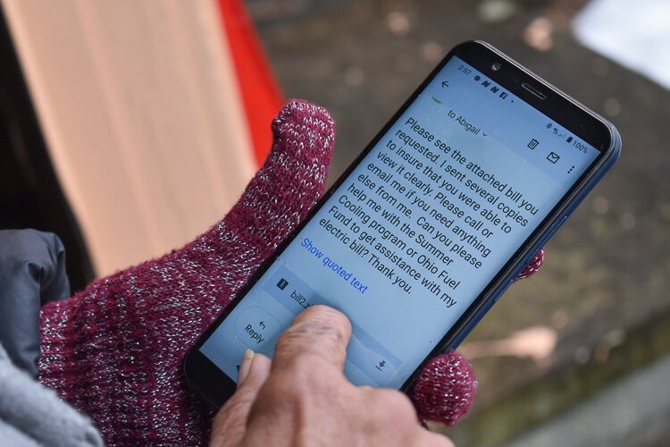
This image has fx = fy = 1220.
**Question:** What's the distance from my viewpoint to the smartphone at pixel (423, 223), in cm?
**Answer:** 36.9

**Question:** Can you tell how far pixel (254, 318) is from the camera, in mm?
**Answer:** 372

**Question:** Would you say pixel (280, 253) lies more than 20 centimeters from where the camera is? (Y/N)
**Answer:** Y.

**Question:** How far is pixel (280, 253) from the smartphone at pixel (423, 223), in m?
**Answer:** 0.045

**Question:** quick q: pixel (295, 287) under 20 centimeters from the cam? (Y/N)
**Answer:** N.

